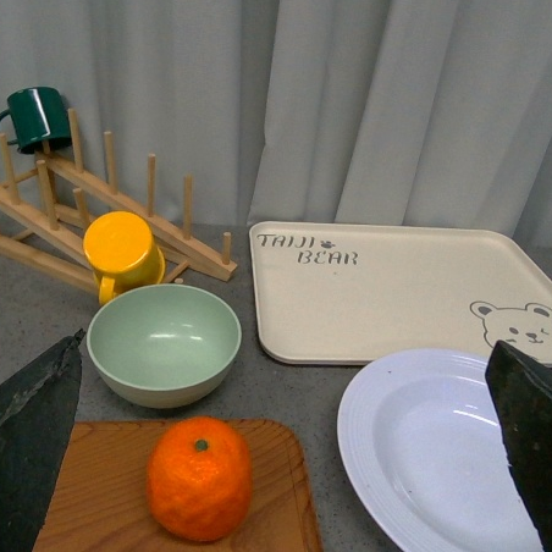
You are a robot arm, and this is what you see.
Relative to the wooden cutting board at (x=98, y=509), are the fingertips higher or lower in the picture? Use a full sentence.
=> The fingertips are higher in the picture.
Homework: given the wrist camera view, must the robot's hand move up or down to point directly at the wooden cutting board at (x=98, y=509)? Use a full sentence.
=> To aim directly at the wooden cutting board, the end effector must shift, in its own camera frame, down.
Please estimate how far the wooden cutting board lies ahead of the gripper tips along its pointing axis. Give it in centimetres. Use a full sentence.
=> The approach depth from the fingertips to the wooden cutting board is about 13.4cm.
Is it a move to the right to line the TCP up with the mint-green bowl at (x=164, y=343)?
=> no
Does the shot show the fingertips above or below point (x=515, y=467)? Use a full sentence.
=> In the shot, the fingertips are above point (x=515, y=467).
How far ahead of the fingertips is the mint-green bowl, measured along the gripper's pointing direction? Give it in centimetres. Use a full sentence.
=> The remaining forward travel before the fingers are even with the mint-green bowl is 30.6cm.
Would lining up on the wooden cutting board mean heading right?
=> no
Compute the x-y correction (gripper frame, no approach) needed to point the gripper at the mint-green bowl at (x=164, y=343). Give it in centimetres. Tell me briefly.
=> You'd move 8.1cm to the left and 24.4cm down.
